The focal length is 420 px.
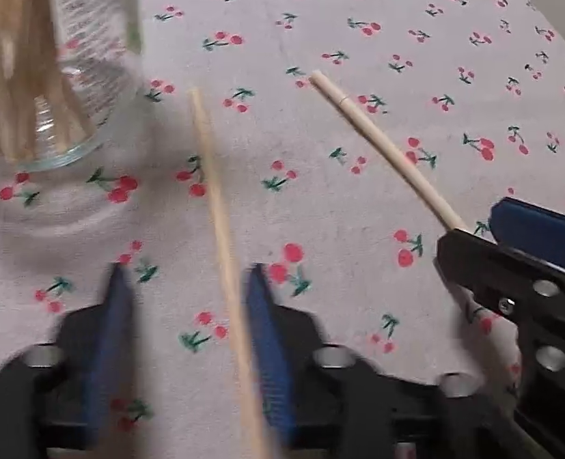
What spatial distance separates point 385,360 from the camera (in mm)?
131

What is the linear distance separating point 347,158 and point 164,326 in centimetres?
9.2

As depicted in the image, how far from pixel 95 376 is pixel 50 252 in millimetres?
65

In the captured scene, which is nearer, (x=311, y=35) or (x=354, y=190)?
(x=354, y=190)

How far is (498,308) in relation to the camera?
0.117 meters

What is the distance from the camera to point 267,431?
0.377 feet

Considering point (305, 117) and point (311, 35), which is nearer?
point (305, 117)

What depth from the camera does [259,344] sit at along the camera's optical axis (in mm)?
102

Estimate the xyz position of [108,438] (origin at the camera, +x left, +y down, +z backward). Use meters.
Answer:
(0.046, 0.063, -0.104)

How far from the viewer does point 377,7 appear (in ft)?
0.699

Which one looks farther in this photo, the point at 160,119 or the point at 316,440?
the point at 160,119

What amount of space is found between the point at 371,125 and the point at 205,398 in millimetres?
122

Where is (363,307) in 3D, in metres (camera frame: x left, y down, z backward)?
(-0.027, 0.026, -0.138)

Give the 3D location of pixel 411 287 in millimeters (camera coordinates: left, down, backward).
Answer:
(-46, 21, -145)

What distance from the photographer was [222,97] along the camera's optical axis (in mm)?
165

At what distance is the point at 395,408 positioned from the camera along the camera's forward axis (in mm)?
75

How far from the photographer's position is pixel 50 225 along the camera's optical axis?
12.7 centimetres

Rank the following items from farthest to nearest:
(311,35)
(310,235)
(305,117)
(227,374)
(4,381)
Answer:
1. (311,35)
2. (305,117)
3. (310,235)
4. (227,374)
5. (4,381)

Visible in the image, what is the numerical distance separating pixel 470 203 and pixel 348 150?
0.189 ft

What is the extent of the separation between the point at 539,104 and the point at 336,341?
18.3cm

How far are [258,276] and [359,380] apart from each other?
0.165 feet

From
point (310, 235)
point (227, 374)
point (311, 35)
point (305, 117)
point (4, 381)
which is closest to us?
point (4, 381)

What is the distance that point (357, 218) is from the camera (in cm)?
15.2
